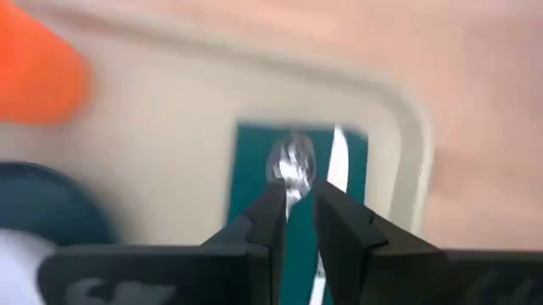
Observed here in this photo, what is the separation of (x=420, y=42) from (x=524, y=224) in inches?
7.92

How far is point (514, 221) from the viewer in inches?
10.13

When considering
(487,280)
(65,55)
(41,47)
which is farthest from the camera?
(65,55)

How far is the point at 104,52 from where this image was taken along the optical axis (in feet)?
0.82

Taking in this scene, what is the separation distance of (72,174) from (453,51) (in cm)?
37.7

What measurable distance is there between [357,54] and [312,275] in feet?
0.68

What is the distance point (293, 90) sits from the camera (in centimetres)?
25.2

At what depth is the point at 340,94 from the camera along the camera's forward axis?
0.828 ft

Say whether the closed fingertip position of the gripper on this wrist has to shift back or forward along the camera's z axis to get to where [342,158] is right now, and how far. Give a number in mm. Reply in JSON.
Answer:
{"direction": "forward", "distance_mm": 136}

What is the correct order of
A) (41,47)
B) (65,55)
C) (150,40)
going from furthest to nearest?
(150,40), (65,55), (41,47)

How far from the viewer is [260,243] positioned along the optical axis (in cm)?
6.1

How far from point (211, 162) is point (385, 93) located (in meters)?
0.17

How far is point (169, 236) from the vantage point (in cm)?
24.0

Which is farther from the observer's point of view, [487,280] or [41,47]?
[41,47]

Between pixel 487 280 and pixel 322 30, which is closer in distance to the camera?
pixel 487 280

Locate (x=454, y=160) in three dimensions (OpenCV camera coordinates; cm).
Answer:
(17.5, 0.9, 25.8)

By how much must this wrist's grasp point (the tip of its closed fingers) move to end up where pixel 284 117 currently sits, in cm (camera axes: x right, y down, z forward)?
(0.2, -4.9, 14.1)

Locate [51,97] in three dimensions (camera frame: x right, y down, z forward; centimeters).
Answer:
(-17.4, -4.3, 21.4)

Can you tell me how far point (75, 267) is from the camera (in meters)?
0.03

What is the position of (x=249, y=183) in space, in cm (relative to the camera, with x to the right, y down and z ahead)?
(-1.9, 2.9, 24.2)

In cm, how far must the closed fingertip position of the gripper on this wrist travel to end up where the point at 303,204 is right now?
13.4

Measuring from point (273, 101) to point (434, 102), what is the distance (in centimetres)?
15.6

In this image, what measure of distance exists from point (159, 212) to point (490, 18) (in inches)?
14.62

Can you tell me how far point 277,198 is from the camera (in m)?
0.09

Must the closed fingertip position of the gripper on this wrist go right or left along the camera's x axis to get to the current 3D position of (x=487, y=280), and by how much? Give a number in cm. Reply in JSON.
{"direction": "right", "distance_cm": 1.6}

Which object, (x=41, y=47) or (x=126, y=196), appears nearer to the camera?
(x=41, y=47)

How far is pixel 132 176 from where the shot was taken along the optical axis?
0.24 metres
